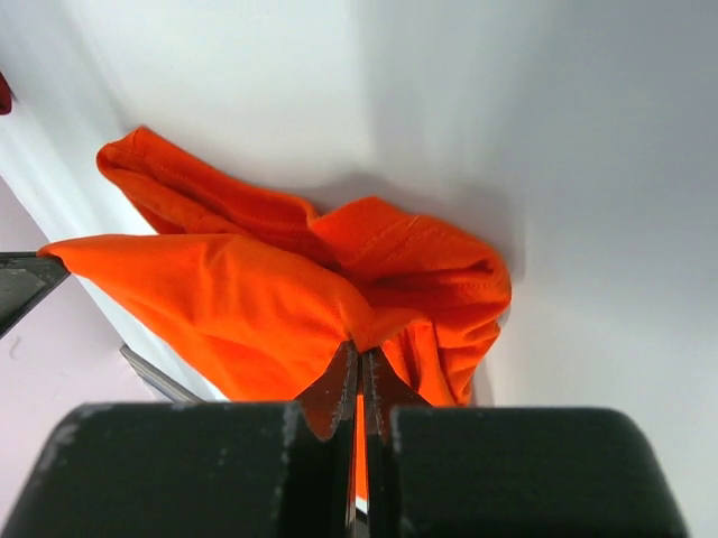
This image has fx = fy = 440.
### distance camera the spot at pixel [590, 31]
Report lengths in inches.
About 4.3 in from the camera.

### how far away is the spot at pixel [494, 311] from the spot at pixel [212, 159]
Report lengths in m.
0.172 m or so.

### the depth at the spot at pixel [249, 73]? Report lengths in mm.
194 mm, roughly.

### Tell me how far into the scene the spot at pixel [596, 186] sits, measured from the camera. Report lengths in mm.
About 134 mm.

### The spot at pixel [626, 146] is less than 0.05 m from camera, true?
No

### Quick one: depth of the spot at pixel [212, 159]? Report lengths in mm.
Looks like 247 mm.

